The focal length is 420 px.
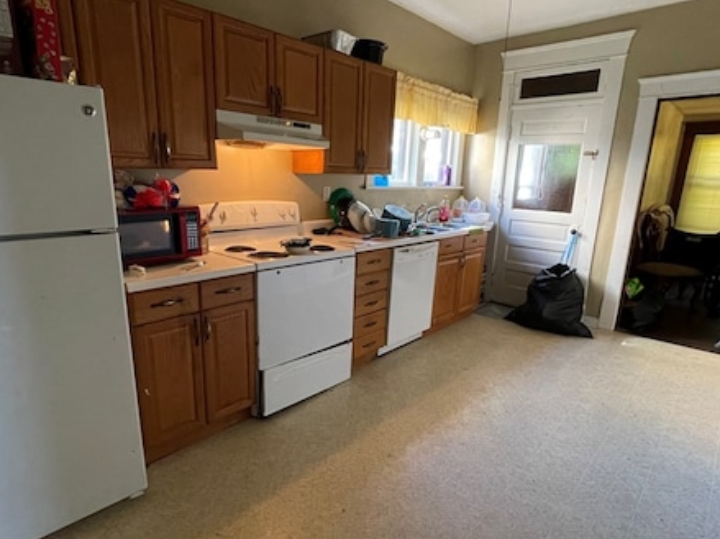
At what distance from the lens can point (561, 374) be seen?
3008 millimetres

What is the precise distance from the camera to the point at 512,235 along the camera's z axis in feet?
14.4

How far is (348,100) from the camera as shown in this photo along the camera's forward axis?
285 centimetres

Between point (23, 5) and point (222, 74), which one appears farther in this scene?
point (222, 74)

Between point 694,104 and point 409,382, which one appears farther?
point 694,104

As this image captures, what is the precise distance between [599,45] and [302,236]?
10.0ft

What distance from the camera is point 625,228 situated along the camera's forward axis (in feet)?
12.2

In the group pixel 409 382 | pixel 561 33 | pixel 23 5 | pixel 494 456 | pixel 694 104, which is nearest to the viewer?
pixel 23 5

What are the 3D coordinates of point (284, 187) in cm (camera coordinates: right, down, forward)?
(-54, -57, 294)

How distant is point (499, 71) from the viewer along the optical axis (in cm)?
426

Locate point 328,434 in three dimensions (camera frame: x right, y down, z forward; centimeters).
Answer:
(-17, 89, 222)

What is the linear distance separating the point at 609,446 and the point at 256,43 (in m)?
2.86

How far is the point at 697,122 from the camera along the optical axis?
18.3 ft

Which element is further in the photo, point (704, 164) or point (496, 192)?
point (704, 164)

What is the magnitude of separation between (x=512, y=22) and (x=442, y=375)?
3205mm

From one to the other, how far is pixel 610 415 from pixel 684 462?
44 centimetres

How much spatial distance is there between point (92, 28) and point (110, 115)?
34cm

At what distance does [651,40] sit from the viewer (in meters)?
3.46

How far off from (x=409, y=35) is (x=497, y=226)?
2.04m

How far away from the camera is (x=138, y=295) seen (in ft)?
5.62

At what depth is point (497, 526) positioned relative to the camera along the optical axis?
168 cm

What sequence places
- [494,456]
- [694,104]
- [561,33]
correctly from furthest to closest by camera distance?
1. [694,104]
2. [561,33]
3. [494,456]

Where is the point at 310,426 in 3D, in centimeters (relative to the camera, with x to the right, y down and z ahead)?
(-28, 88, 229)
